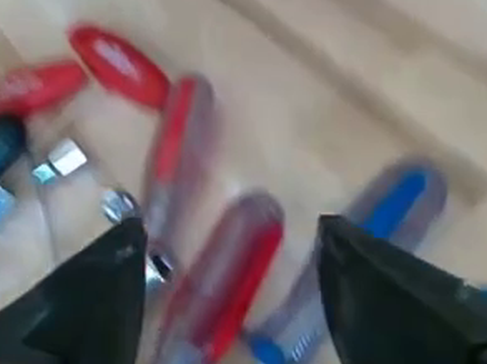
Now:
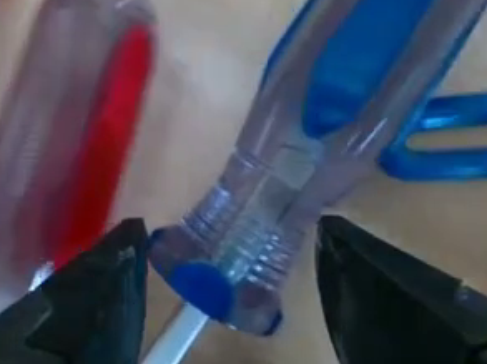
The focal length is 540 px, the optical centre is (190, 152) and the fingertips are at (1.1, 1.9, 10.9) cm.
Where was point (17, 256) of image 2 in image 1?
[197, 336]
